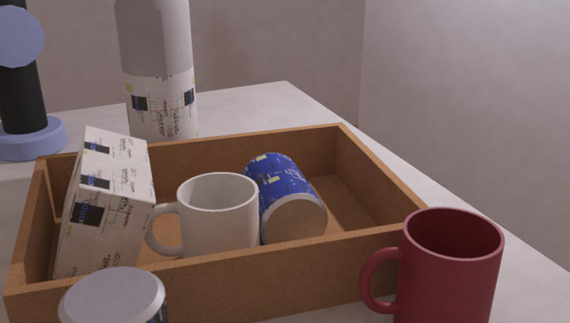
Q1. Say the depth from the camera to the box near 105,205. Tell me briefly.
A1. 49.6 centimetres, roughly.

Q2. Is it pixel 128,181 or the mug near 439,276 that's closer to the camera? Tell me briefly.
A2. Closer: the mug near 439,276

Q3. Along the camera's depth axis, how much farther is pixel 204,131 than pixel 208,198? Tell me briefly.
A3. 32.1 centimetres more distance.

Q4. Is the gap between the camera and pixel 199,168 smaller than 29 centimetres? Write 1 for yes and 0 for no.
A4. 0

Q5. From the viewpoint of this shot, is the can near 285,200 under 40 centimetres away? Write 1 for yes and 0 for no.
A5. 0

